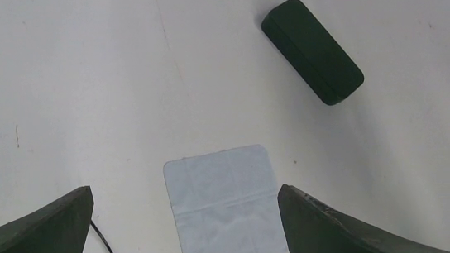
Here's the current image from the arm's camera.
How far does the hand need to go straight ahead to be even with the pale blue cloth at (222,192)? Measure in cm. 12.3 centimetres or so.
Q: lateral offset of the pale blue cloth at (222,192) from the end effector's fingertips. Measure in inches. About 1.7 inches to the right.
